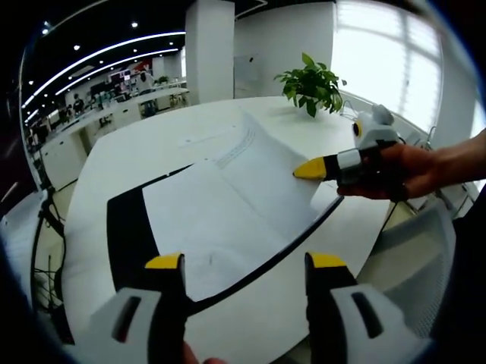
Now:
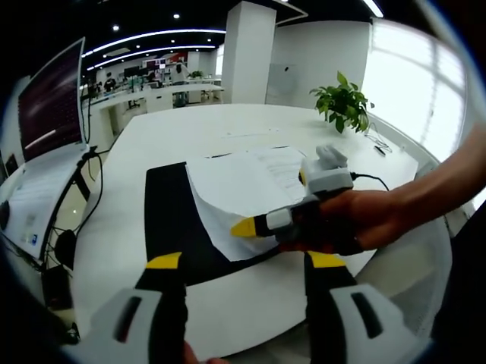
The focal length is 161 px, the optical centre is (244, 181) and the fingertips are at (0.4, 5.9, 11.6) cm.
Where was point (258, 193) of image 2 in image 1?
[215, 206]
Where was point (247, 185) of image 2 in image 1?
[205, 202]
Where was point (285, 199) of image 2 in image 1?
[247, 209]
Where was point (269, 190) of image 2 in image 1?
[229, 200]
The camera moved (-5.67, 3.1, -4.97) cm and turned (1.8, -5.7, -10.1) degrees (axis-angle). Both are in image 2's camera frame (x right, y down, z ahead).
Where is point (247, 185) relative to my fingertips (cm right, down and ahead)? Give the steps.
Same point in image 1: (205, 202)
Lens distortion: small
Corrected for the turn = (205, 202) rotated by (-1.8, 5.7, 10.1) degrees = (218, 201)
Shift in x = 218 - 247 = -29 px
Pixels from centre = 218 - 244 = -26 px
Depth = (focal length × move right - pixels from centre × move ahead) / shift = (161 × (-5.67) - (-26) × (-4.97)) / (-29) = (-912.87 - 129.22) / (-29) = -1042.09 / (-29) = 35.9 cm
Right of the camera ≈ 0.5 cm
Down from the camera ≈ 0.8 cm
From the fingertips = (right, down, depth) - fingertips = (0.5, 0.8, 35.9) - (0.4, 5.9, 11.6) = (0.1, -5.1, 24.3) cm
Between the fingers? no
